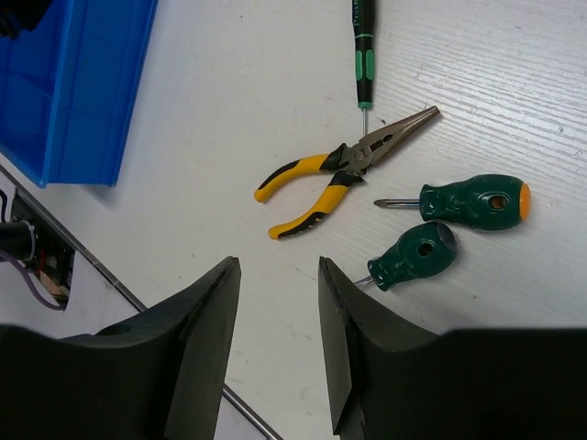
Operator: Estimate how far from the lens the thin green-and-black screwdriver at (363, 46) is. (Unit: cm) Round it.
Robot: around 26 centimetres
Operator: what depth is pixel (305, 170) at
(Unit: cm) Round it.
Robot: around 29 centimetres
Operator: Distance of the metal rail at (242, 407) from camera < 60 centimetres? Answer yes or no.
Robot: yes
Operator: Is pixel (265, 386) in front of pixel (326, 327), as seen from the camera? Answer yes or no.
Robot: no
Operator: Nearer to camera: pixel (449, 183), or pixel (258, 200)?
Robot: pixel (449, 183)
